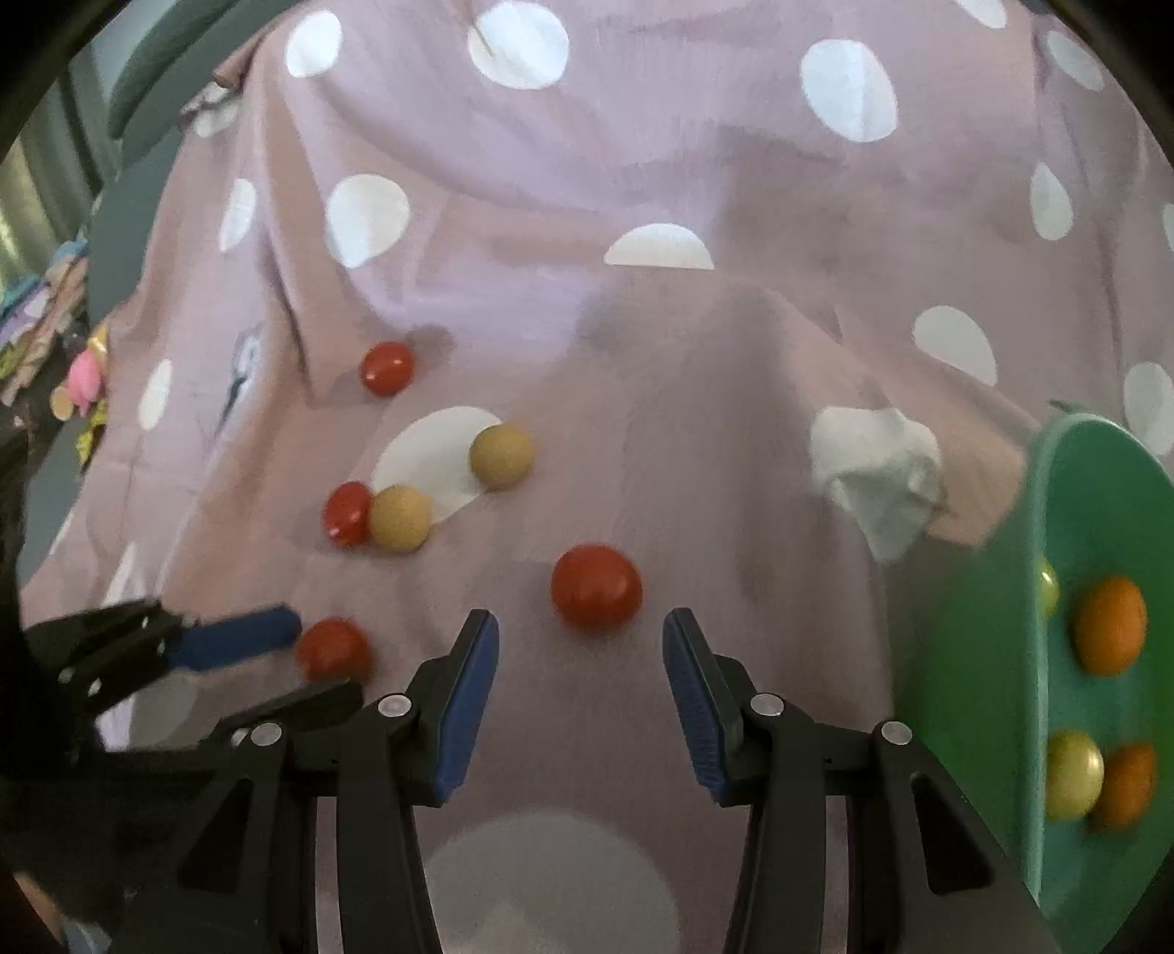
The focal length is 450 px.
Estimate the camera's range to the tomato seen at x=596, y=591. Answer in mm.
135 mm
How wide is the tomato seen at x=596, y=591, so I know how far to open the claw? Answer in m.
0.028 m
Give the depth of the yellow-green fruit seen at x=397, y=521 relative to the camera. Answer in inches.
6.4 in
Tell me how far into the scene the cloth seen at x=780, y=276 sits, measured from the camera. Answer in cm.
23.7 cm
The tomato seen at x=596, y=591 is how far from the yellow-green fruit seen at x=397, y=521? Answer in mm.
83 mm
